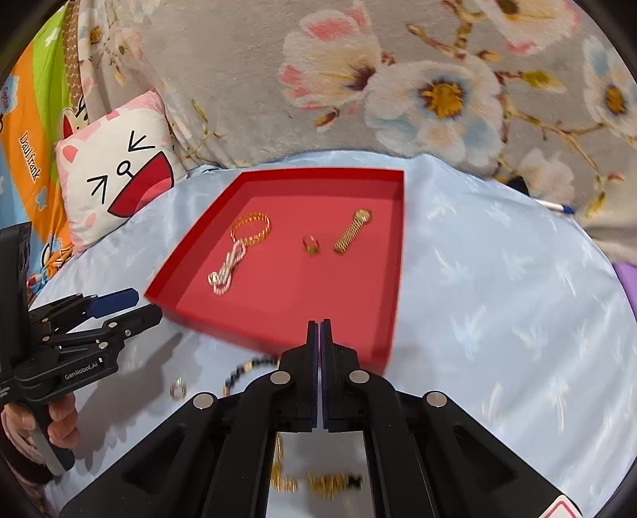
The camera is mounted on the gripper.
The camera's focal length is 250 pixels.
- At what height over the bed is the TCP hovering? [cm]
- 7.7cm.
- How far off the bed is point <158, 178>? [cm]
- 5.1cm.
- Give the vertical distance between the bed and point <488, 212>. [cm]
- 2.8cm.
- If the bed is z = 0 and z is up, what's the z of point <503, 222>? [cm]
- 2.8cm.
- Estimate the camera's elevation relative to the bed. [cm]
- 19.6cm.
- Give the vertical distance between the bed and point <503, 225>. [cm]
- 2.6cm.
